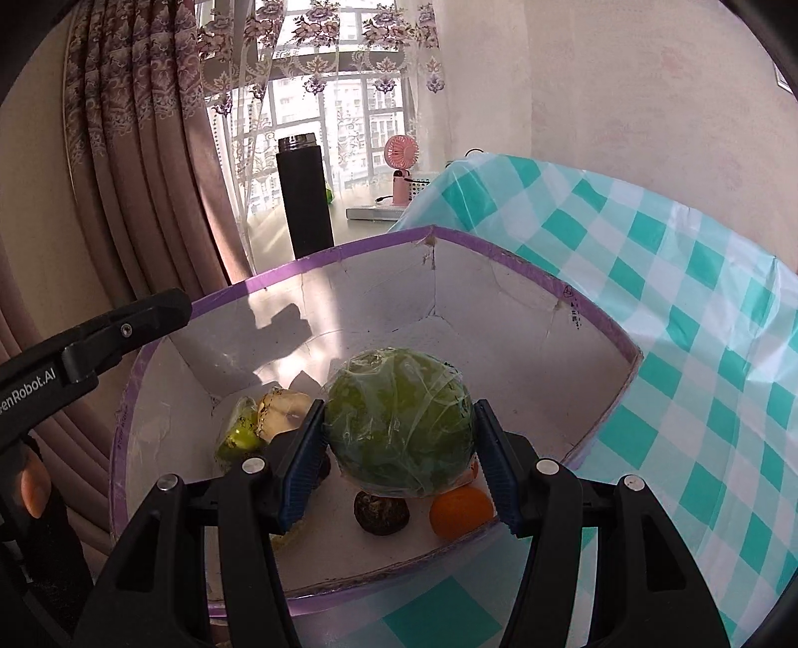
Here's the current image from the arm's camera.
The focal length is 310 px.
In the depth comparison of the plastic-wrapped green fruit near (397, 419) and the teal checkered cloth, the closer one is the plastic-wrapped green fruit.
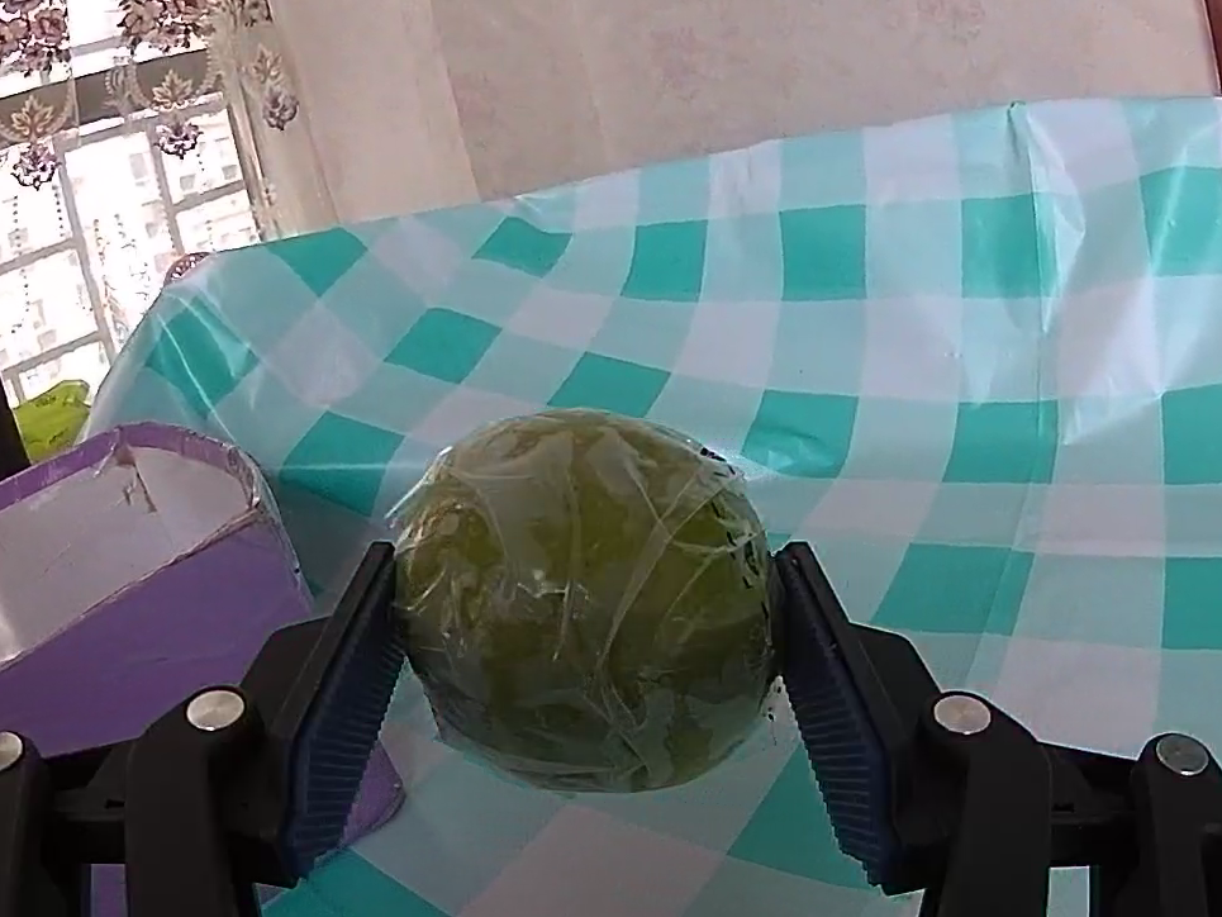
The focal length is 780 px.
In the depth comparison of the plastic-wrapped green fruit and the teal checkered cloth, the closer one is the plastic-wrapped green fruit.
